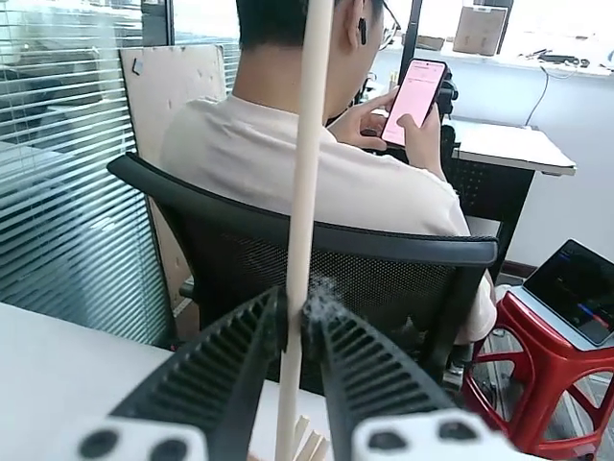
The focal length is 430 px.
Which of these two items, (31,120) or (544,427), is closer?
(31,120)

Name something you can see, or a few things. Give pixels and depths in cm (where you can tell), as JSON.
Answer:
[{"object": "black mesh chair", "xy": [317, 250]}, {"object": "red stool", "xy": [547, 376], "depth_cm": 112.2}]

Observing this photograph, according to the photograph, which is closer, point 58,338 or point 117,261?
point 58,338

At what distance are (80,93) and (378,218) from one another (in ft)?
2.462

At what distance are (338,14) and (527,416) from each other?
3.776 ft

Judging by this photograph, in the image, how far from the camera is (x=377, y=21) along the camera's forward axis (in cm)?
56.7

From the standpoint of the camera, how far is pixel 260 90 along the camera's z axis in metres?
0.552

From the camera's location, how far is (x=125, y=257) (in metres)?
1.134

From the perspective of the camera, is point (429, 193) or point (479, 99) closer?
point (429, 193)

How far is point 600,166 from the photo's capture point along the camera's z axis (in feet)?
6.309

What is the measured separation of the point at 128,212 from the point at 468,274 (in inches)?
34.89

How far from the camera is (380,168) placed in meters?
0.525

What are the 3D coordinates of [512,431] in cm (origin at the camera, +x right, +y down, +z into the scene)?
(55.7, 56.7, 122.6)

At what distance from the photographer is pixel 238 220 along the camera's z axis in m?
0.497

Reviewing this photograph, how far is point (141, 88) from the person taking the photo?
3.290 feet

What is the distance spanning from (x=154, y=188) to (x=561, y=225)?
6.778 ft

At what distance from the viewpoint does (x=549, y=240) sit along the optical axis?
2121 mm

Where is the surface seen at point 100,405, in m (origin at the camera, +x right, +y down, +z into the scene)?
(-0.204, 0.166, 0.412)
